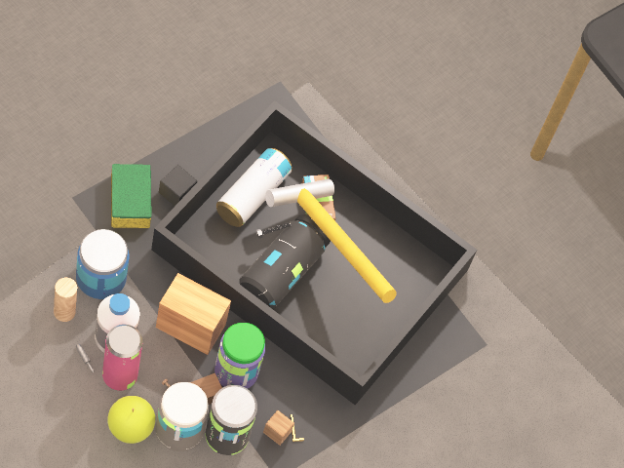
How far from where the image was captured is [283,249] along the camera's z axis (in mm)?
3187

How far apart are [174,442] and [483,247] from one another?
1.25 meters

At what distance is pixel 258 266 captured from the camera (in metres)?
3.17

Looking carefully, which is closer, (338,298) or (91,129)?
(338,298)

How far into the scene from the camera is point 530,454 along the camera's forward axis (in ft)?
10.39

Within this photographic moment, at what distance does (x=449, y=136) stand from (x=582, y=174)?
11.06 inches

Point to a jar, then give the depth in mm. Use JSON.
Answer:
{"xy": [101, 263], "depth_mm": 3107}

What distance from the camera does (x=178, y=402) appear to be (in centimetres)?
301.4

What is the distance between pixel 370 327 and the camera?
322.4 cm

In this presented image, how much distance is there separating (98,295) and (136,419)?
0.23 meters

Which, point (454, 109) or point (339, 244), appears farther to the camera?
point (454, 109)

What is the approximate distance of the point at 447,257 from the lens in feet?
10.77

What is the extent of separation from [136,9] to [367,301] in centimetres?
127.2

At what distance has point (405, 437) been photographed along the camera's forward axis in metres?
3.15

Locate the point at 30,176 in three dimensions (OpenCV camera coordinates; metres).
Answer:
(-0.551, -0.112, 4.086)

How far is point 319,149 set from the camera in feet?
10.81

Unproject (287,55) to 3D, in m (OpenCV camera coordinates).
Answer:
(-0.051, -0.368, 4.288)
